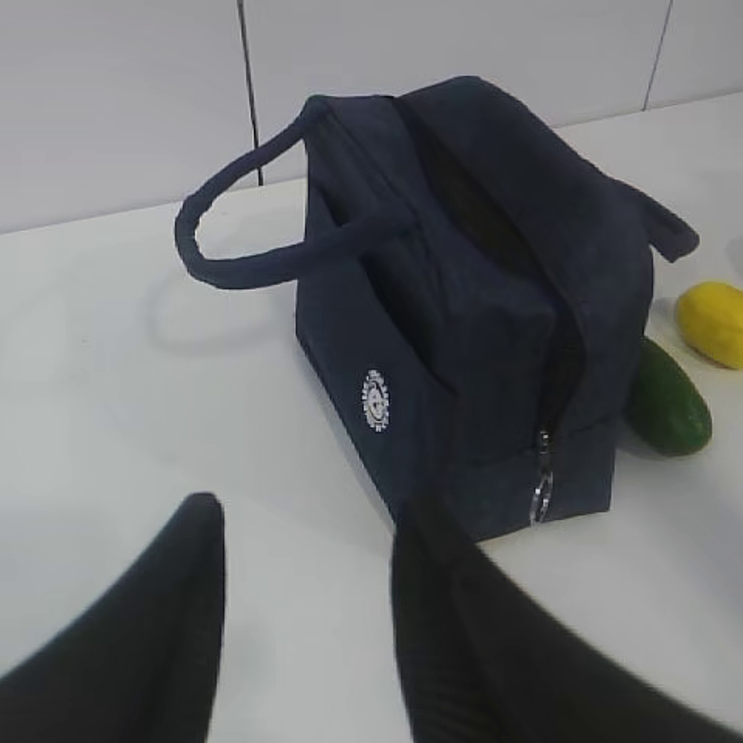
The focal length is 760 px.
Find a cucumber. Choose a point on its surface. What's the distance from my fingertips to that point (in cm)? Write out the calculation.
Where the fingertips would meet: pixel (310, 571), depth ≈ 12.0 cm
Cucumber: pixel (667, 406), depth ≈ 46.7 cm
Ahead = object depth - fingertip depth = 46.7 - 12.0 = 34.7 cm
Right of the fingertips ≈ 22.5 cm
Down from the fingertips ≈ 0.1 cm
Distance = √(ahead² + right² + down²) = √(34.7² + 22.5² + 0.1²) = 41.4 cm
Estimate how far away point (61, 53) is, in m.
0.59
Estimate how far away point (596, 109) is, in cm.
77.7
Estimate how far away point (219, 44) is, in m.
0.62
